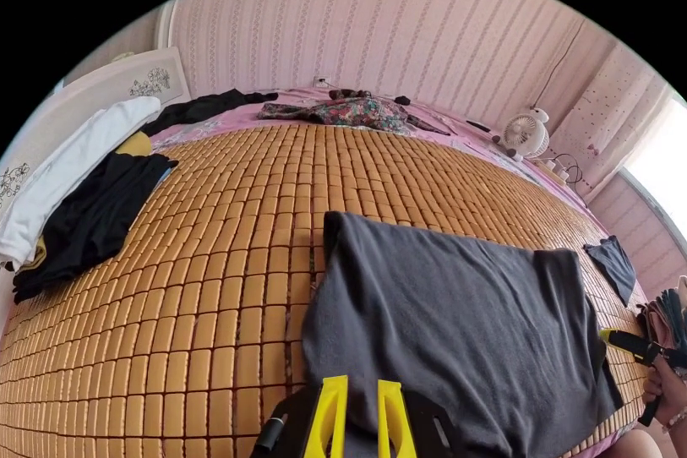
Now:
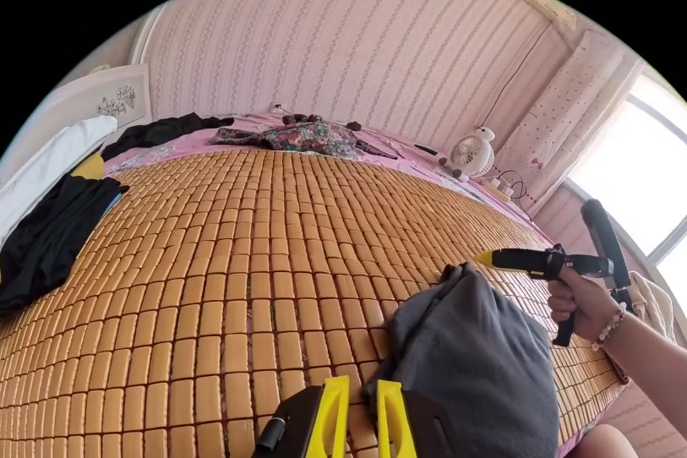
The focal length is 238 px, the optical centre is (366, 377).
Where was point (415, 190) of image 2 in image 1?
[470, 168]
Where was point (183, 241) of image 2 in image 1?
[243, 213]
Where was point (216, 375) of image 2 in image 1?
[281, 342]
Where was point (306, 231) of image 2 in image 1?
[364, 208]
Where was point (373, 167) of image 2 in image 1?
[426, 143]
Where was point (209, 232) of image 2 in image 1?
[269, 206]
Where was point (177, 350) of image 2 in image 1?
[243, 317]
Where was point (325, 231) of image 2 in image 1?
[384, 207]
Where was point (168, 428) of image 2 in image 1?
[233, 389]
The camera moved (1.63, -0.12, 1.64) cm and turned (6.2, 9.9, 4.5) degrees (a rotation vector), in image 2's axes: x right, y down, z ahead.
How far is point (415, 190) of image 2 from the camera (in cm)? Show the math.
Same point in image 1: (470, 168)
Lens distortion: too large to triangulate
Depth by eye ≈ 61.0 cm
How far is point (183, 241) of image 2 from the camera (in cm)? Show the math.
Same point in image 1: (243, 213)
Lens distortion: too large to triangulate
Depth by eye ≈ 26.0 cm
